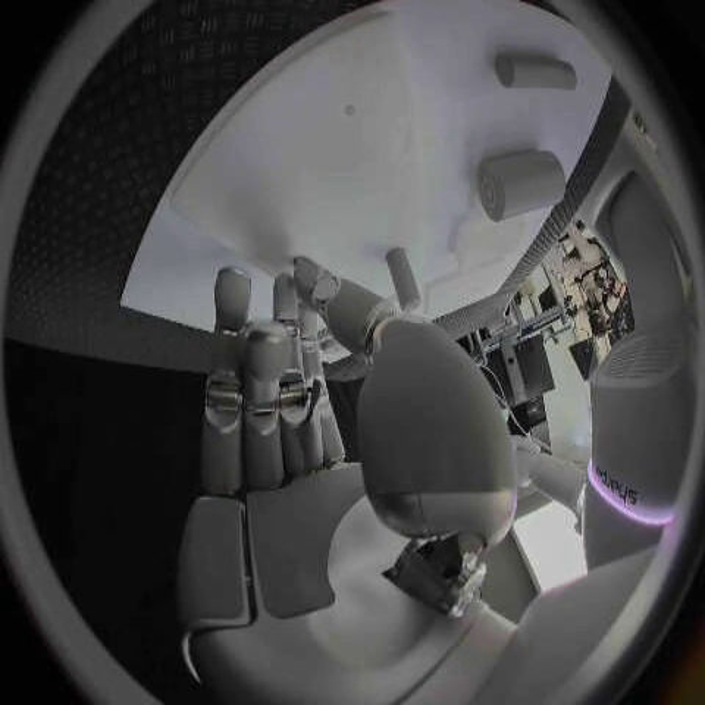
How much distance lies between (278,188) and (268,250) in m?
0.036

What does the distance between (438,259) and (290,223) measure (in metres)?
0.154

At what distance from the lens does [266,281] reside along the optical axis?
0.467 ft

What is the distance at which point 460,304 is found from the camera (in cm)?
33.4

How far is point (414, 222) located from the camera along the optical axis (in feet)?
0.403

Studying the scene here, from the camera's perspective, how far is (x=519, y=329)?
38.08 inches

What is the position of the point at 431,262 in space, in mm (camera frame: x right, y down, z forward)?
(87, -75, 187)

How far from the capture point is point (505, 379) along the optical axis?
1.039 m

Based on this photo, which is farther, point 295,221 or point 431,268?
point 431,268

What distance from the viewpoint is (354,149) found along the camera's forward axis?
72 mm

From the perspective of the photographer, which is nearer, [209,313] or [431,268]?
[209,313]

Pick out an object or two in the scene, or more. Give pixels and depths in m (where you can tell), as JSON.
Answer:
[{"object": "thick cylinder", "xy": [522, 182]}, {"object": "peg", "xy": [400, 272], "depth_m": 0.133}]

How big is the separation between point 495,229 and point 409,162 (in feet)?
0.402

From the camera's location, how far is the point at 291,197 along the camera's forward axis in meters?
0.084

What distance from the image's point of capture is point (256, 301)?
0.162m

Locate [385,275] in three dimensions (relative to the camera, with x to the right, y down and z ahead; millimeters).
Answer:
(34, -56, 172)

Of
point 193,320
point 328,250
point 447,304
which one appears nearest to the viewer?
point 328,250

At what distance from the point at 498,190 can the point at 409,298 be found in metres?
0.084
